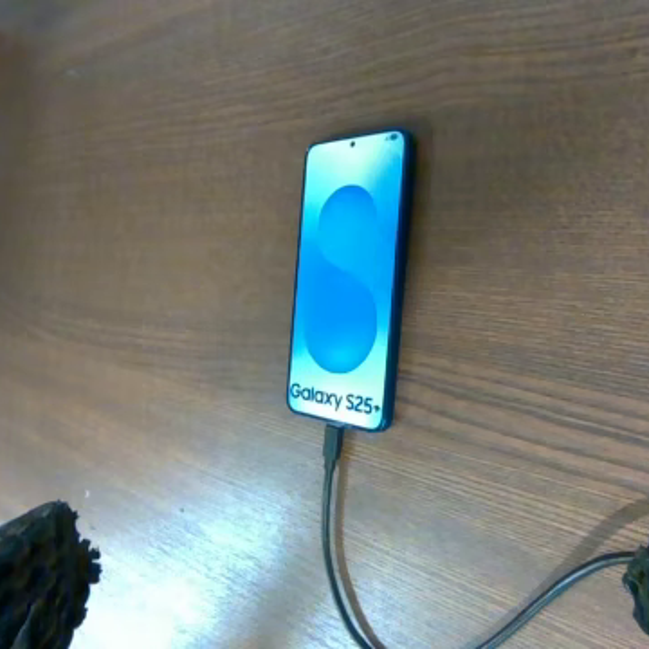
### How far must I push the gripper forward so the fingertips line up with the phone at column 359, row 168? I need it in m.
0.251m.

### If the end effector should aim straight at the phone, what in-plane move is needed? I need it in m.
0.006m left; 0.016m up.

